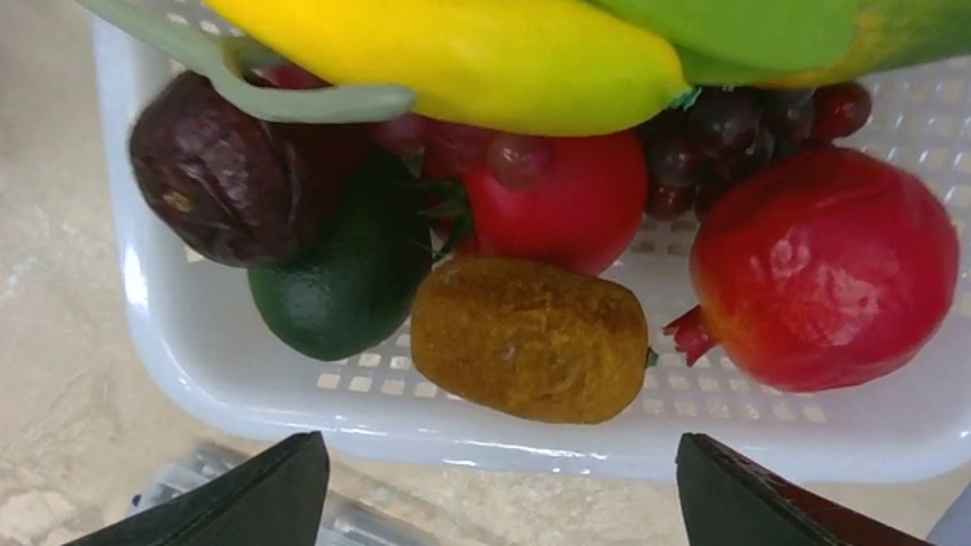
Q: Relative to the gripper in the camera image, which side does the red fruit at pixel 825,251 leave unoccupied, left or right? Format: JSON
A: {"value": "left"}
Q: From the camera's perspective, if the gripper moves sideways to knock the red fruit at pixel 825,251 aside, is the gripper side closest to the red fruit at pixel 825,251 its left or right? Format: JSON
A: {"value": "right"}
